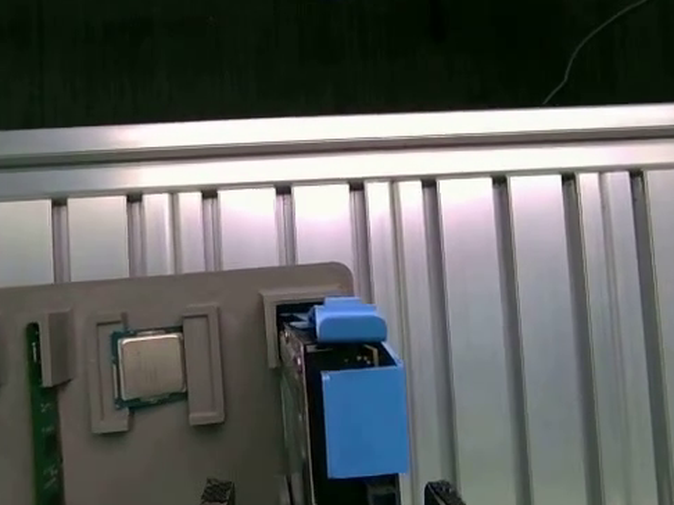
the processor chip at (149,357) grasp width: 0.033 m.
